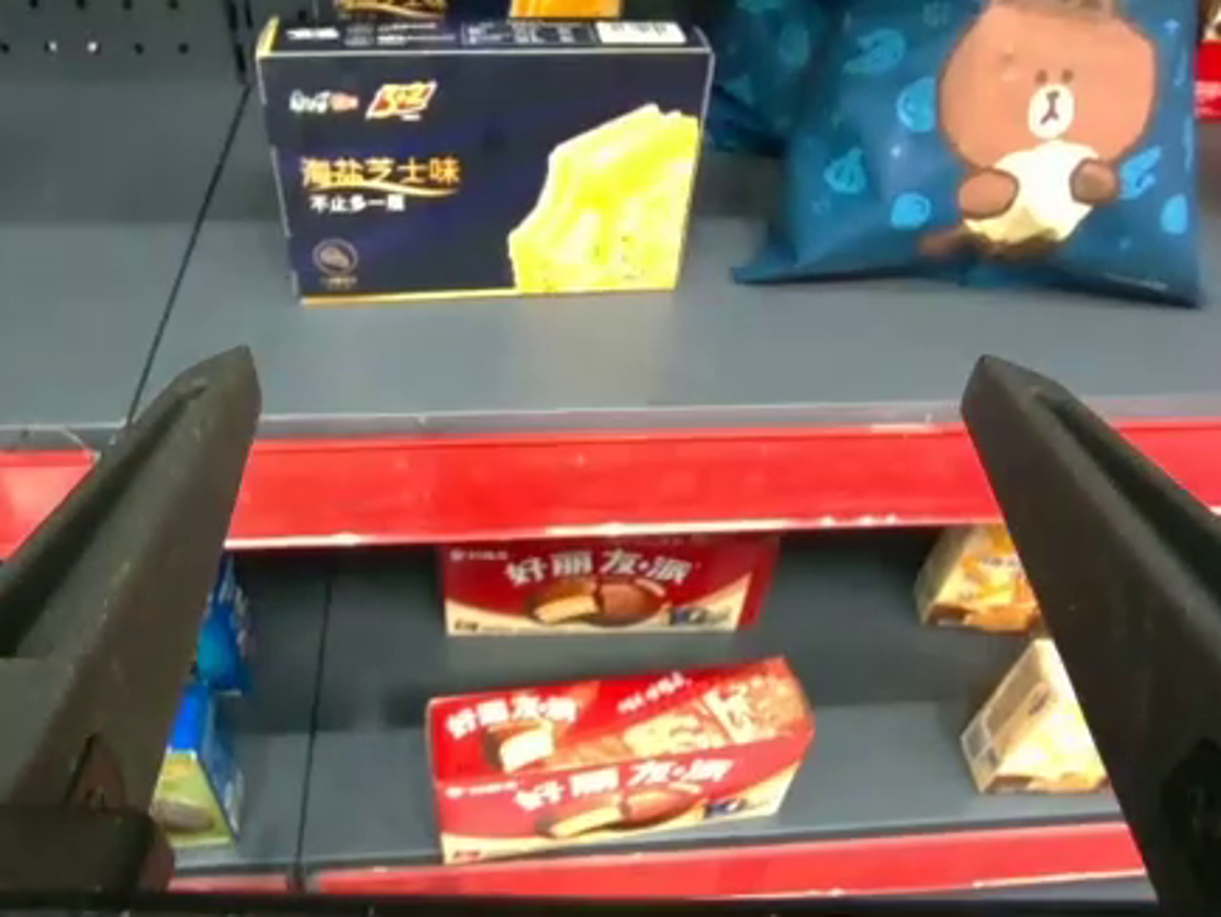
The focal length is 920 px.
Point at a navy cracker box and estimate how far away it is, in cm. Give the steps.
Position in the image: (485, 144)
Opposite edges: (274, 161), (696, 161)
Size in the image = 696 - 274 = 422 px
True size ≈ 16.4 cm
Distance = focal length × true size / size in the image = 920 × 16.4 / 422 = 35.8 cm
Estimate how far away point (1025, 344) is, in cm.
38.3
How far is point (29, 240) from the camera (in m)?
0.412
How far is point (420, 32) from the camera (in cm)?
33.2
